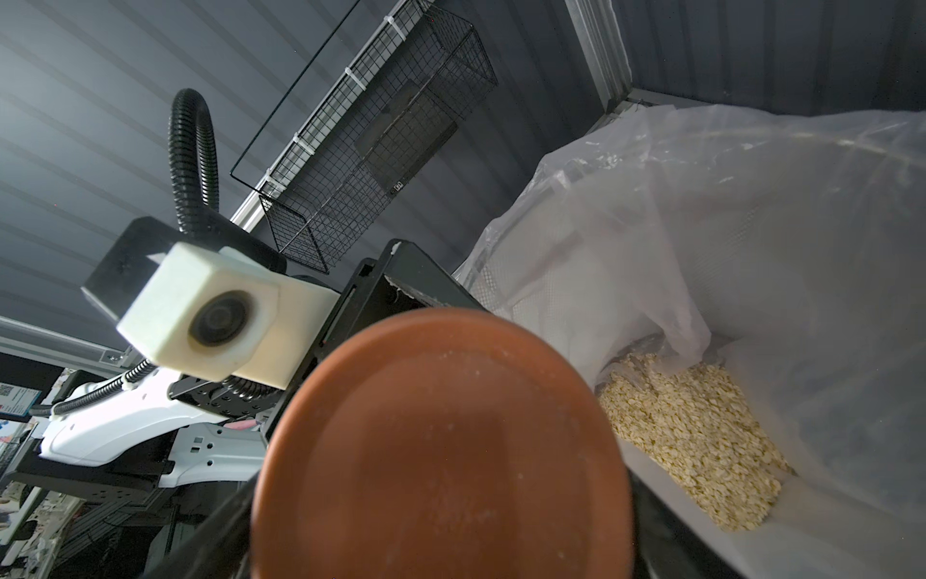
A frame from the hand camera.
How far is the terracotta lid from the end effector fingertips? approx. 3.0cm
